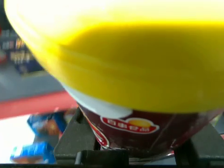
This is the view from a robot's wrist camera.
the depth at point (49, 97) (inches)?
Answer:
13.2 inches.
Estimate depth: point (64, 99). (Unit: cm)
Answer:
33.8 centimeters.
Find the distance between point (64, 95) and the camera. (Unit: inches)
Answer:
13.2 inches.
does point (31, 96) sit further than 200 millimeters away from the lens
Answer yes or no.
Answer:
Yes.
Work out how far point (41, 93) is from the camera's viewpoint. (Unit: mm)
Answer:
337 millimeters.
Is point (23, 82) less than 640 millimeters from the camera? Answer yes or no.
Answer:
Yes.
